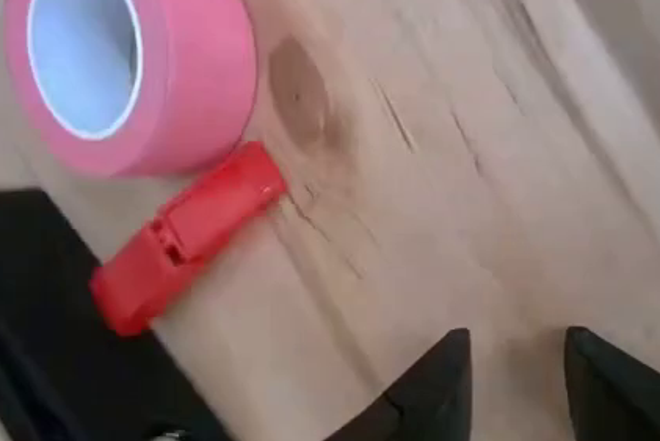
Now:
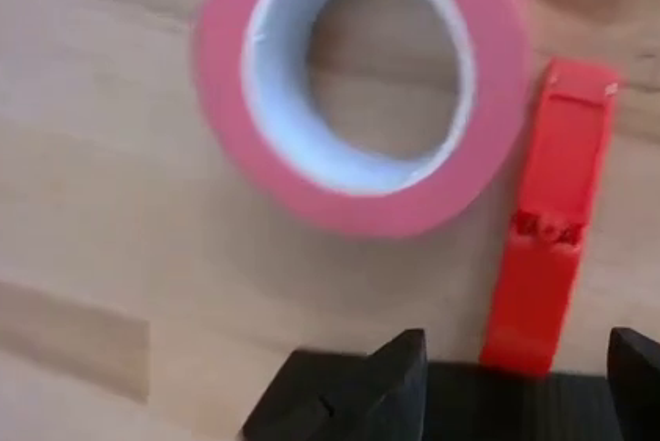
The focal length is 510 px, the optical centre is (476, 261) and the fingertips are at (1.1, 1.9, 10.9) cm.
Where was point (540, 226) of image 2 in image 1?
[159, 233]
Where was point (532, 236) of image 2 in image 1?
[154, 235]
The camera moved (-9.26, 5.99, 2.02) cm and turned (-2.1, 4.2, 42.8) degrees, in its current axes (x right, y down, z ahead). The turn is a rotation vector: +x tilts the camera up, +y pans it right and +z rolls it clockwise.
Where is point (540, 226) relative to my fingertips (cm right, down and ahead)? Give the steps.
Same point in image 1: (159, 233)
Lens distortion: small
With the camera's turn undone = (159, 233) rotated by (2.1, -4.2, -42.8) degrees = (173, 460)
Parallax in x = 173 - 540 = -367 px
Pixels from centre = 173 - 476 = -303 px
Depth = (focal length * move right - pixels from centre * move ahead) / parallax = (510 * (-9.26) - (-303) * 2.02) / (-367) = (-4722.6 - (-612.06)) / (-367) = -4110.54 / (-367) = 11.2 cm
Right of the camera = (x - centre x) * depth / focal length = (540 - 476) * 11.2 / 510 = 1.4 cm
Down from the camera = (y - centre y) * depth / focal length = (226 - 261) * 11.2 / 510 = -0.8 cm
From the fingertips = (right, down, depth) - fingertips = (1.4, -0.8, 11.2) - (1.1, 1.9, 10.9) = (0.3, -2.7, 0.3) cm
Between the fingers? no
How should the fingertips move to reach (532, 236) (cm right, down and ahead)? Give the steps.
Same point in image 1: (154, 235)
Lens distortion: small
With the camera's turn undone = (154, 235) rotated by (2.1, -4.2, -42.8) degrees = (170, 465)
Parallax in x = 170 - 532 = -362 px
Pixels from centre = 170 - 476 = -306 px
Depth = (focal length * move right - pixels from centre * move ahead) / parallax = (510 * (-9.26) - (-306) * 2.02) / (-362) = (-4722.6 - (-618.12)) / (-362) = -4104.48 / (-362) = 11.3 cm
Right of the camera = (x - centre x) * depth / focal length = (532 - 476) * 11.3 / 510 = 1.2 cm
Down from the camera = (y - centre y) * depth / focal length = (236 - 261) * 11.3 / 510 = -0.6 cm
From the fingertips = (right, down, depth) - fingertips = (1.2, -0.6, 11.3) - (1.1, 1.9, 10.9) = (0.1, -2.5, 0.4) cm
Between the fingers? no
